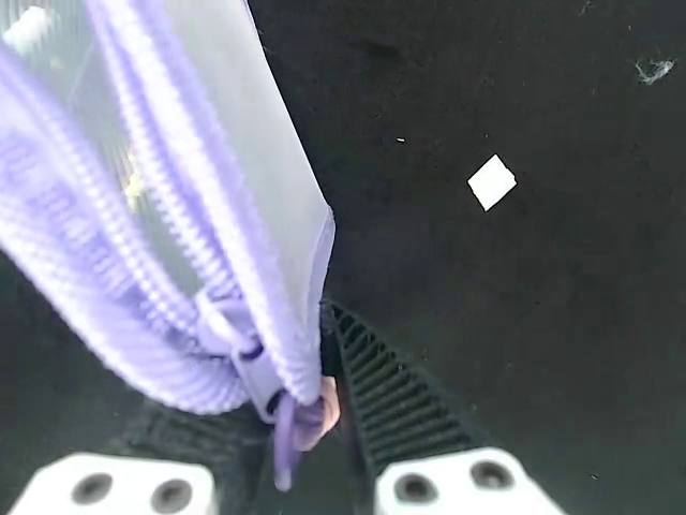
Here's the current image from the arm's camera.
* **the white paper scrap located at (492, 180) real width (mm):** 25
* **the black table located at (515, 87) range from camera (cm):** 27.2
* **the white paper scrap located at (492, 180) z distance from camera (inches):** 11.0
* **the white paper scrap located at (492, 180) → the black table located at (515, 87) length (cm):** 5.2
